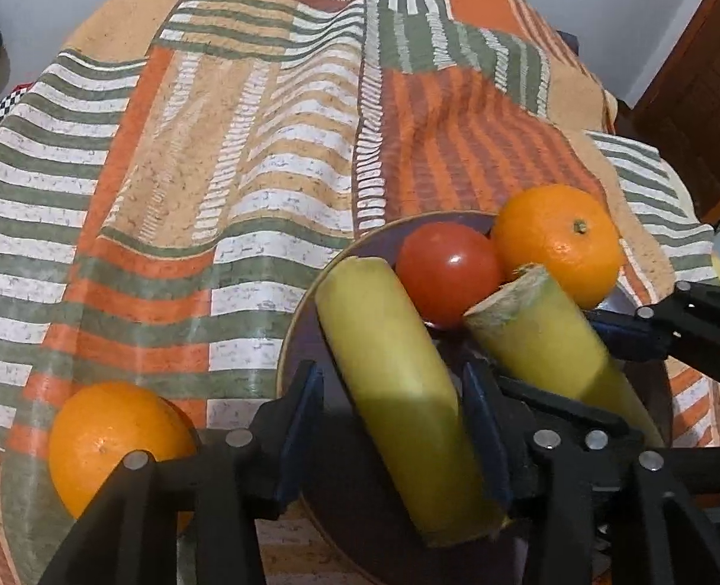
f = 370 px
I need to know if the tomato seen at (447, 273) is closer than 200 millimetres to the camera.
Yes.
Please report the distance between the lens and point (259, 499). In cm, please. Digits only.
6.5
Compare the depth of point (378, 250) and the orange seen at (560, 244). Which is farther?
point (378, 250)
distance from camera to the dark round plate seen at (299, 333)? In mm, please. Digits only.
143
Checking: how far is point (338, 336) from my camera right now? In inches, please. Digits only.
5.2
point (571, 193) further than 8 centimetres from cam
Yes.
